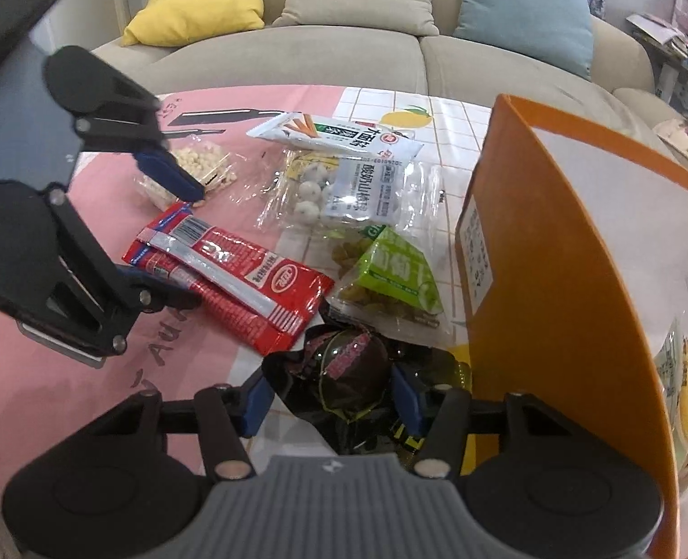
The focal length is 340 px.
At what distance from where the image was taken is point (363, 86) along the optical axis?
0.439 m

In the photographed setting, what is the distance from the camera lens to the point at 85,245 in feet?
0.351

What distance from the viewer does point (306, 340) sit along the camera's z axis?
13.6 cm

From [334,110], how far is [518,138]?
28.9cm

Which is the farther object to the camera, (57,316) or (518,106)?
(518,106)

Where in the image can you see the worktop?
(44, 393)

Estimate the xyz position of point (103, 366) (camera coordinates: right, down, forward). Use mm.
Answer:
(-141, 50, 159)

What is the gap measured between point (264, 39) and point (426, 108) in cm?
48.9

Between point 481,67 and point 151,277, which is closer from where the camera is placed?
point 151,277

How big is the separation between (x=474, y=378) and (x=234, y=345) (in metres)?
0.128

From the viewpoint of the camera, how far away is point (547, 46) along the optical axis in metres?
0.659

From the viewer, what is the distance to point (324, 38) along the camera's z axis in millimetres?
588

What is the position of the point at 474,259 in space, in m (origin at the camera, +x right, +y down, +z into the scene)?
(0.073, -0.011, 0.180)

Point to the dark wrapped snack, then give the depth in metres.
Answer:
(348, 362), 0.125 metres

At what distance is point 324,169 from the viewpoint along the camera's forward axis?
214 mm

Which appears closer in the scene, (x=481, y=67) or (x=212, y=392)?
(x=212, y=392)

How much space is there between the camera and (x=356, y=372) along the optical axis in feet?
0.405

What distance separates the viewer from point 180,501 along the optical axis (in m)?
0.044

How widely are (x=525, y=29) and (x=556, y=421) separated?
3.455 ft
